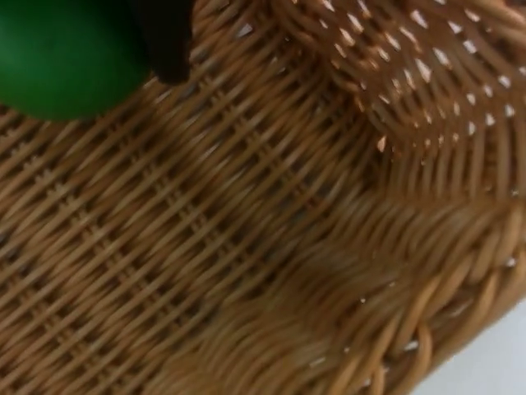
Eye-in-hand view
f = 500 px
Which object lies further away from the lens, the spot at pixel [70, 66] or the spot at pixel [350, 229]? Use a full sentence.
Between the spot at pixel [70, 66] and the spot at pixel [350, 229], the object deeper in the scene is the spot at pixel [350, 229].
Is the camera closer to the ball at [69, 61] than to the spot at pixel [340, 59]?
yes
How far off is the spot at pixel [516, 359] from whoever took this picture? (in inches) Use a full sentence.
Seen from the camera, the spot at pixel [516, 359] lies at a depth of 6.9 inches.
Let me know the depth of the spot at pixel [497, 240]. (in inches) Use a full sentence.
Relative to the camera, the spot at pixel [497, 240] sits at a depth of 4.4 inches.
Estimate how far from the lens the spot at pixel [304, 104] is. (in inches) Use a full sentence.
The picture puts the spot at pixel [304, 104] at a depth of 6.1 inches.
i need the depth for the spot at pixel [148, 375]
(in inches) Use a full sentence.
The range from the camera to the spot at pixel [148, 375] is 5.9 inches.
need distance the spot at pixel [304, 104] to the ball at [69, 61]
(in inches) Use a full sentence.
Between the spot at pixel [304, 104] and the ball at [69, 61], the distance is 2.9 inches.
